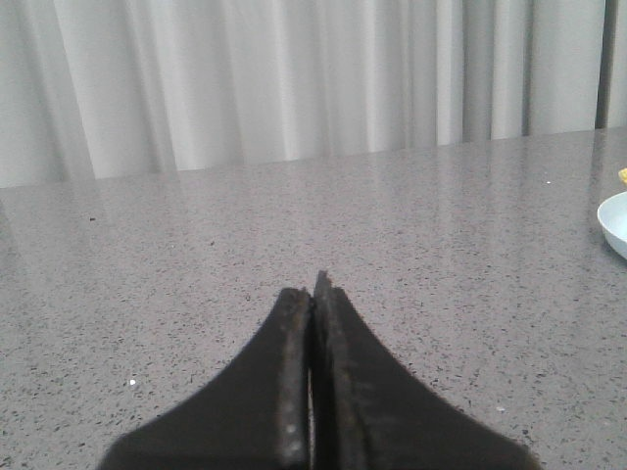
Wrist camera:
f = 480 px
closest to lens, the point at x=552, y=65 or the point at x=443, y=429: point at x=443, y=429
the point at x=35, y=82 camera distance (cm): 70.6
the point at x=379, y=111 depth from viewpoint (cm): 71.8
the point at x=427, y=437 camera range (cm): 6.1
further back: the point at x=6, y=260 or the point at x=15, y=196: point at x=15, y=196
d(the point at x=379, y=111, the point at x=15, y=196) (cm): 54.3
